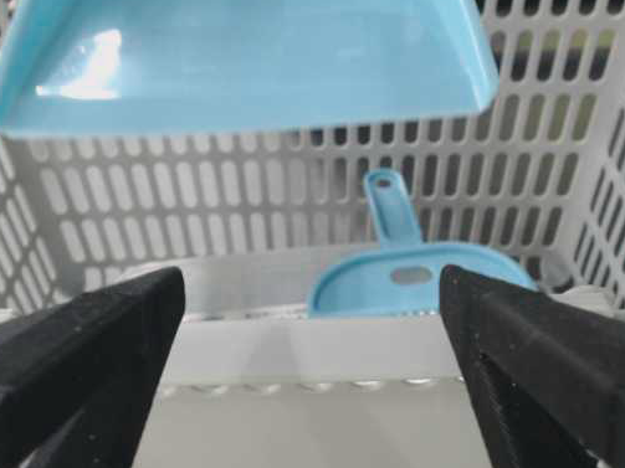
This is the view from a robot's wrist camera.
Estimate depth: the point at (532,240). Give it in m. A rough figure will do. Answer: about 0.49 m
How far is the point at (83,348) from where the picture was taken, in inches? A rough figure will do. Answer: about 4 in
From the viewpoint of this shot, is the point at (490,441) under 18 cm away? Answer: yes
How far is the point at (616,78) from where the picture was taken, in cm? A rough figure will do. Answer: about 42 cm
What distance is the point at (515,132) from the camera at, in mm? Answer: about 449 mm
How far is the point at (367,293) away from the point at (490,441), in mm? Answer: about 274 mm
